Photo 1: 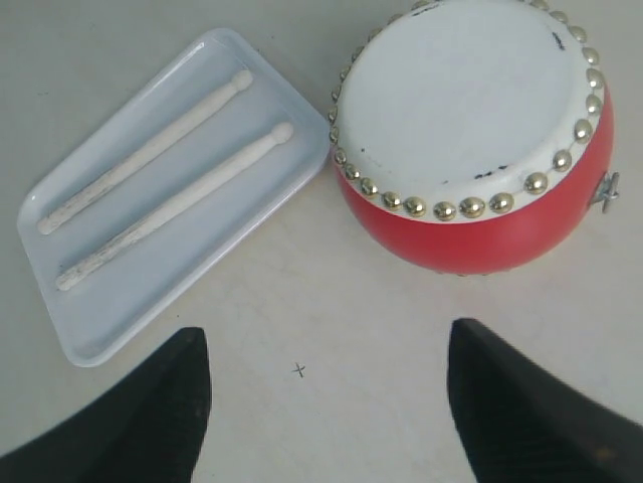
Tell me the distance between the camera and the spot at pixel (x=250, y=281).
The spot at pixel (x=250, y=281) sits about 34.6 cm away.
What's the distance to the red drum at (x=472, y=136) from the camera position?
20.9 cm or so.
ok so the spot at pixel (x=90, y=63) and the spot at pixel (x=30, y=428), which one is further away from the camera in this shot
The spot at pixel (x=90, y=63) is the more distant one.
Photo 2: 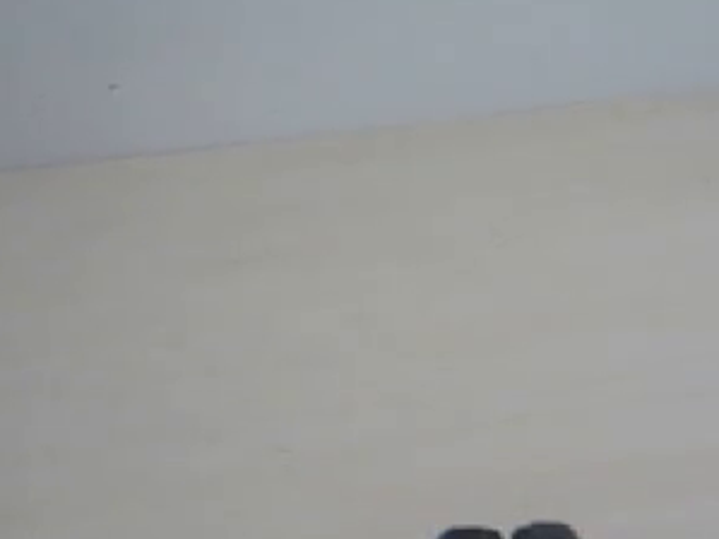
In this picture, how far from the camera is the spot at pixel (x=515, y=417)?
The spot at pixel (x=515, y=417) sits about 44.2 cm away.
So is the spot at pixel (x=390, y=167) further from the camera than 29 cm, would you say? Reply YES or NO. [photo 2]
YES.
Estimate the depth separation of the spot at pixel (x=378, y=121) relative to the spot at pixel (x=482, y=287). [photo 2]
16.7 cm farther.
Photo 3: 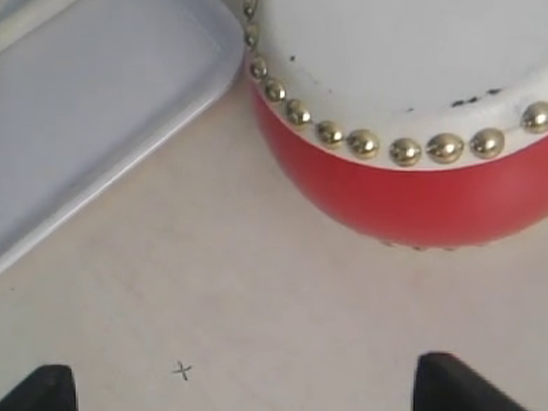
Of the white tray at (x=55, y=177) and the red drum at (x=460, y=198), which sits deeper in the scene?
The farther one is the white tray.
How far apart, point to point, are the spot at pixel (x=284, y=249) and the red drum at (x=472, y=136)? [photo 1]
~17.1 cm
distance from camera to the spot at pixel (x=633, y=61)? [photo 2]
67.8 cm, roughly.
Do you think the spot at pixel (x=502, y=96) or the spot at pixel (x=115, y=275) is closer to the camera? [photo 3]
The spot at pixel (x=502, y=96), I think.
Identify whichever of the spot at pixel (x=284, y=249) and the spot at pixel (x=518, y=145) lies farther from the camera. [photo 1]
The more distant is the spot at pixel (x=284, y=249).
